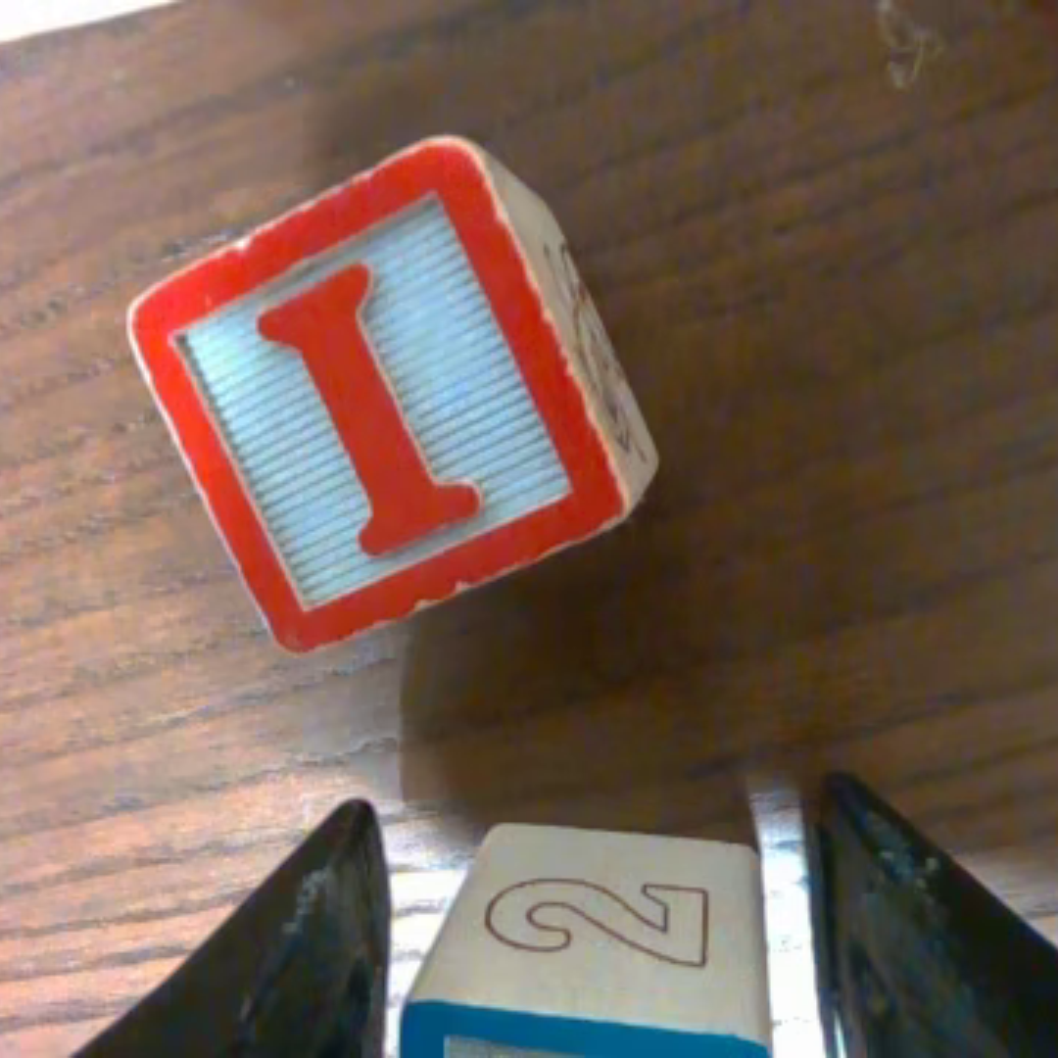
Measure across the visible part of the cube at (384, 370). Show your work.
Actual size: about 2.9 cm
Edge pixels: (305, 206), (484, 579)
Apparent size = sqrt((484 - 305)^2 + (579 - 206)^2) = 414 px
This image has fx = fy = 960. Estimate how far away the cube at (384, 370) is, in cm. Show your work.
Depth = focal length * actual size / apparent size = 960 * 2.9 / 414 = 6.7 cm
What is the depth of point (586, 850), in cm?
9.5
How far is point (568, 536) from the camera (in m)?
0.067
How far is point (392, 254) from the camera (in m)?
0.066
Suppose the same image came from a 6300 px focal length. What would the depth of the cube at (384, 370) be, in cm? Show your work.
Depth = focal length * actual size / apparent size = 6300 * 2.9 / 414 = 44.1 cm
